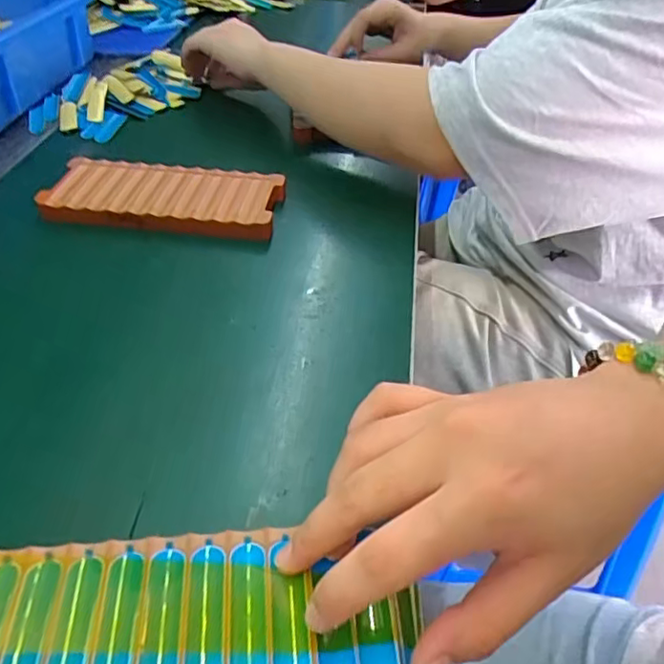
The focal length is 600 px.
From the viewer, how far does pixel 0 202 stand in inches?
18.54

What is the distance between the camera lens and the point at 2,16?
0.71 m

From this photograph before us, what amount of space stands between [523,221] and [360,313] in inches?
7.10

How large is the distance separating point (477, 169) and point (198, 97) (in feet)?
1.13

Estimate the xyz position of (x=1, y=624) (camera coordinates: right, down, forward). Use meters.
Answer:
(-0.122, 0.107, 0.224)

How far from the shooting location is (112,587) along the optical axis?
9.26 inches

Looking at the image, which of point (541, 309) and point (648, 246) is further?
point (541, 309)

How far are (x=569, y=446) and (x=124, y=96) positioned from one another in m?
0.58

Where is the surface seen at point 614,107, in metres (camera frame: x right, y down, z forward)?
(0.190, -0.151, 0.402)

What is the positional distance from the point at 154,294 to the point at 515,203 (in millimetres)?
276

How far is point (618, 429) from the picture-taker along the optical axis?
0.22 metres

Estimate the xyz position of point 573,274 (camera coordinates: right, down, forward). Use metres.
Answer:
(0.230, -0.055, 0.573)

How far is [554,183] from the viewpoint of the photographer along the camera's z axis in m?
0.45

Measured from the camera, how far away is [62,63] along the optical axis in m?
0.66

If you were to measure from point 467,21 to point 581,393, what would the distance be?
655 millimetres

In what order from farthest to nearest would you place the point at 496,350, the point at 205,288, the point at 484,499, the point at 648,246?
the point at 496,350 → the point at 648,246 → the point at 205,288 → the point at 484,499

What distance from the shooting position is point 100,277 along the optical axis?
0.40 metres

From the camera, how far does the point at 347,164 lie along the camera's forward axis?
1.832 feet

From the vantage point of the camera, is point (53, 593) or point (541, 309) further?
point (541, 309)

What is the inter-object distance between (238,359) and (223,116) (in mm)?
382

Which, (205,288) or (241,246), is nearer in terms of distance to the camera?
(205,288)

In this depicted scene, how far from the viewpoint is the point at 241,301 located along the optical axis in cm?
38.7

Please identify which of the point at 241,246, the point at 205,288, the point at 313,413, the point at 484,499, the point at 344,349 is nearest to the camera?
the point at 484,499
